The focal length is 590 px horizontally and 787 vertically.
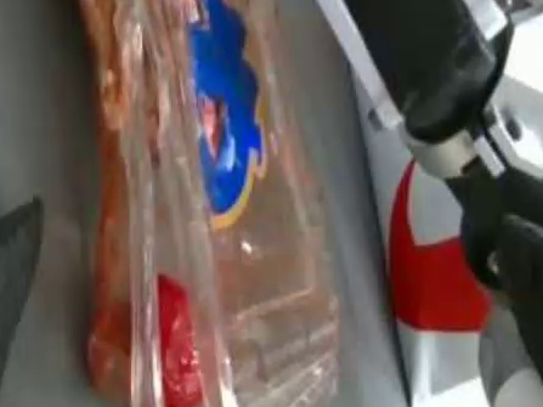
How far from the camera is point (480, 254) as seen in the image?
9.12 inches

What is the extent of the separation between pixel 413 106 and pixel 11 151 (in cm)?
11.8

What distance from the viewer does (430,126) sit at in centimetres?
19.4

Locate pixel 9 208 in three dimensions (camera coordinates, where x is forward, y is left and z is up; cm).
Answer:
(13.1, 6.0, -0.1)

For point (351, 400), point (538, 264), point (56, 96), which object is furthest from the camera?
point (351, 400)

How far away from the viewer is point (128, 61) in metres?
0.134

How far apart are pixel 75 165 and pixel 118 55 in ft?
0.106

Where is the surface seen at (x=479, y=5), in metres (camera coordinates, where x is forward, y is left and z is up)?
(0.176, -0.059, 0.042)

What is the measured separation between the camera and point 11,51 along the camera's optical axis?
0.143m

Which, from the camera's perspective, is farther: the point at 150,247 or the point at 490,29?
the point at 490,29

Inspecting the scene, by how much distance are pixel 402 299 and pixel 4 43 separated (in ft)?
1.085

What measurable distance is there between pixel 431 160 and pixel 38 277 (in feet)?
0.439

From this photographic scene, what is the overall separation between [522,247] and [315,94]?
0.890 feet

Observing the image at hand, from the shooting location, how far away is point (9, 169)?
133 millimetres

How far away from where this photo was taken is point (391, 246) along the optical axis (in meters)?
0.434

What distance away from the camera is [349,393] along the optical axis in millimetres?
312

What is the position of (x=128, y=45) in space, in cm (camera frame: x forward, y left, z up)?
(13.4, 3.3, 2.7)

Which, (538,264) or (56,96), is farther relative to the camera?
(56,96)

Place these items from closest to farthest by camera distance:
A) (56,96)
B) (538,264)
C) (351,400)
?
(538,264) < (56,96) < (351,400)

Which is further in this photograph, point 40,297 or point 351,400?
point 351,400

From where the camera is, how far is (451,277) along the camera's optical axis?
0.396 meters

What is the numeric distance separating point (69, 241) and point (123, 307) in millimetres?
24

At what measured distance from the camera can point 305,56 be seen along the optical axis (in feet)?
1.258
